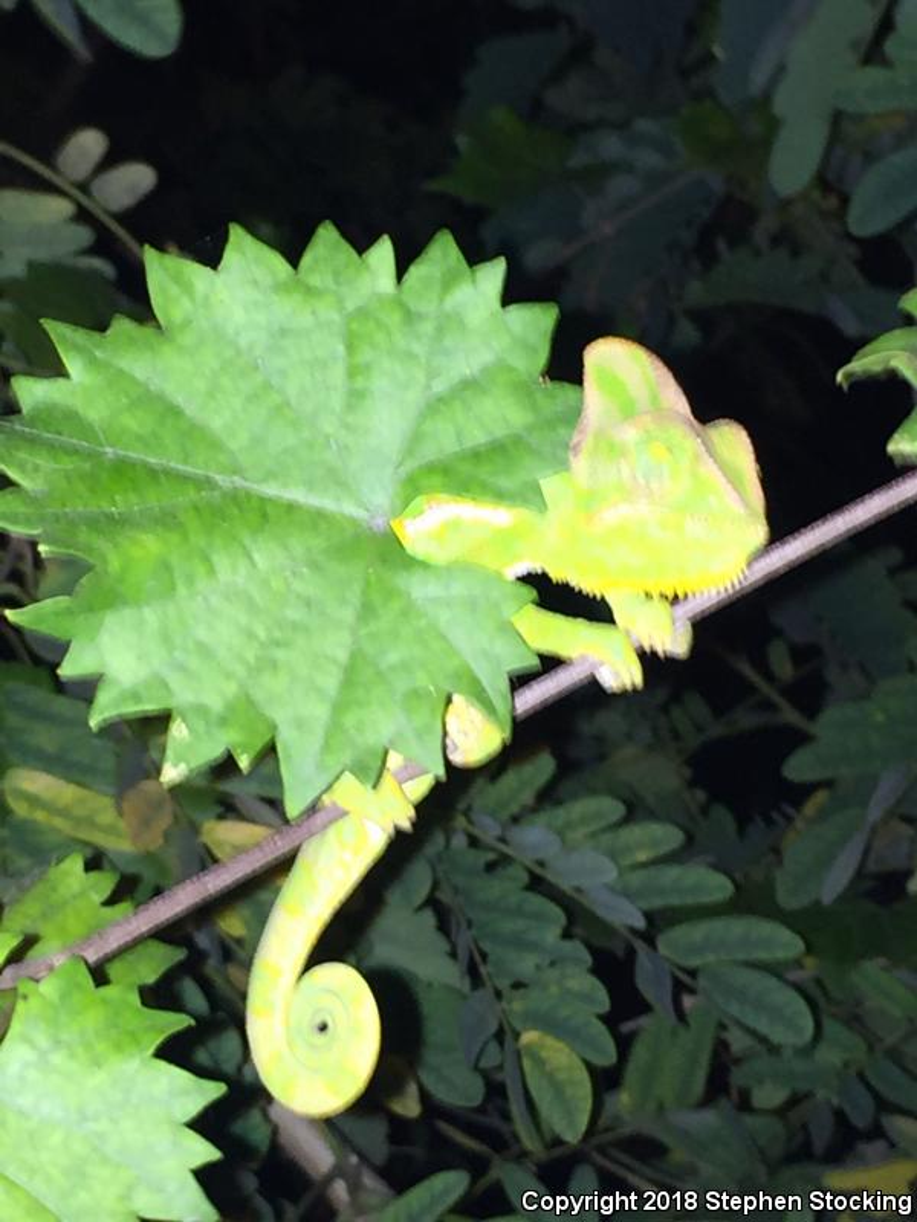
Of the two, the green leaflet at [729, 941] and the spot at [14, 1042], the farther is the green leaflet at [729, 941].
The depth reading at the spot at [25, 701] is 320 mm.
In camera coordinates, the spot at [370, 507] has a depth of 232 mm.
